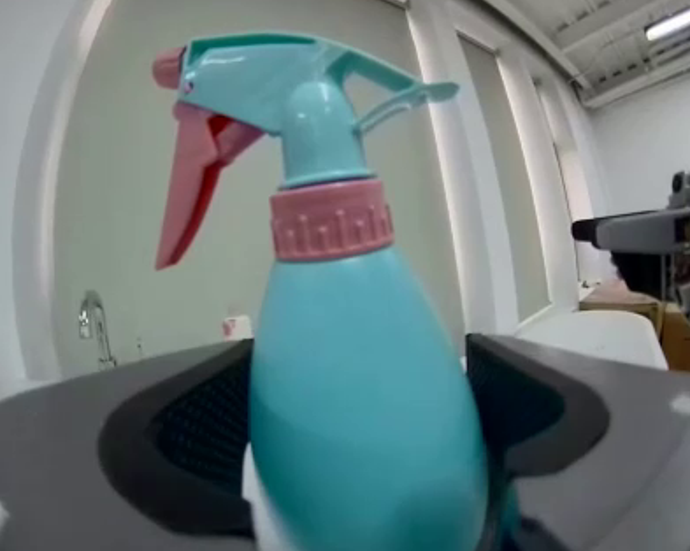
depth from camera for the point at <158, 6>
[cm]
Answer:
55.7 cm.
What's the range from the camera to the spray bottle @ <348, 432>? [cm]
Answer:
6.4 cm.
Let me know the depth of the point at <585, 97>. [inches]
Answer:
81.1 in.
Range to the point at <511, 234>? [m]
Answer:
1.405 m.
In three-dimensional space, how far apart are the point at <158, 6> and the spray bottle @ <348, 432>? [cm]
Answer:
134.9 cm.
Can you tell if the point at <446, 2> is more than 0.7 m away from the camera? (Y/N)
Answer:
Y.
